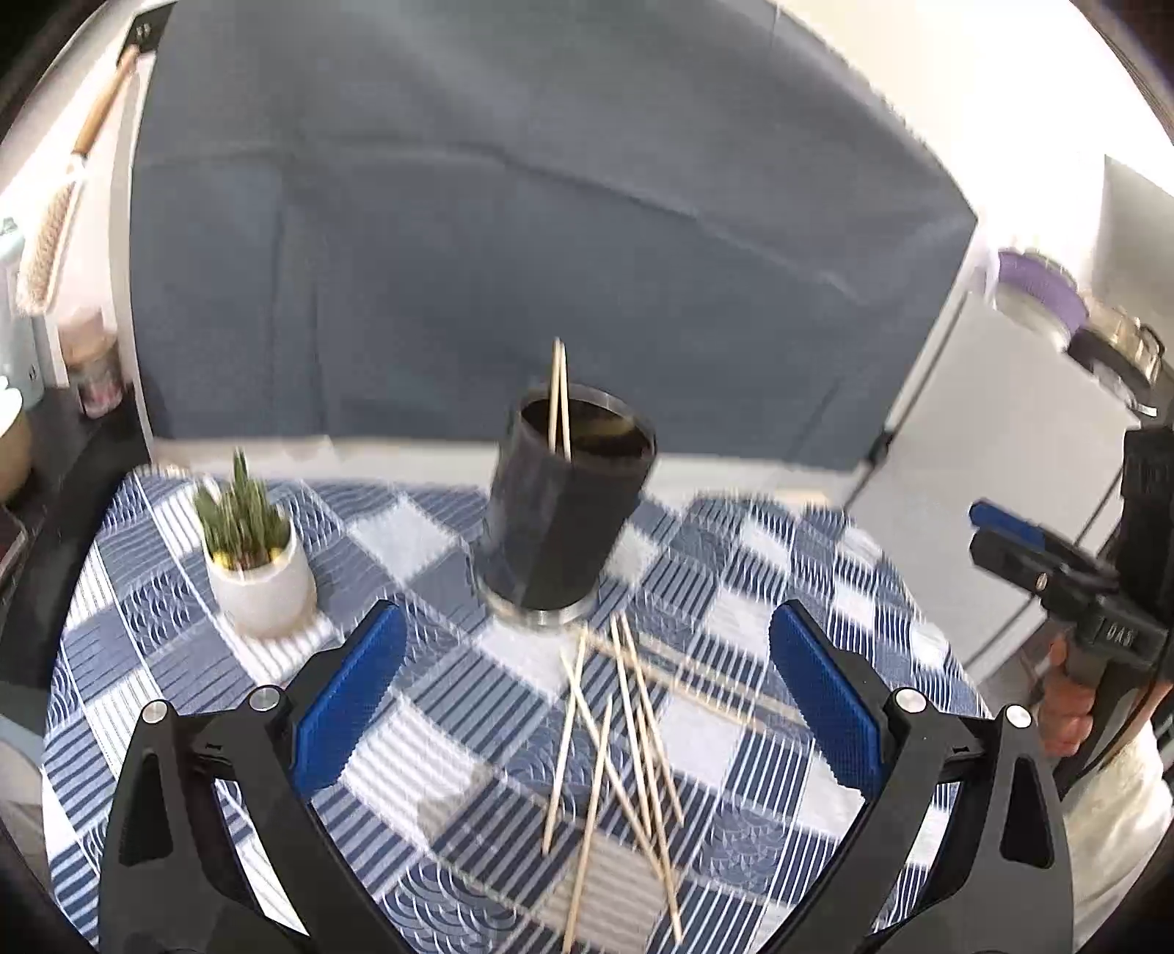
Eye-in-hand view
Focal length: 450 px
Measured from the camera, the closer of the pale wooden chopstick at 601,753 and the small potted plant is the small potted plant.
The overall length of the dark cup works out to 7.3 in.
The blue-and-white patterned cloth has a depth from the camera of 8.3 in.
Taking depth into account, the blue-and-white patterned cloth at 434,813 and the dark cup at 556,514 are 8.4 in apart.
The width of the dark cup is 3.8 in.
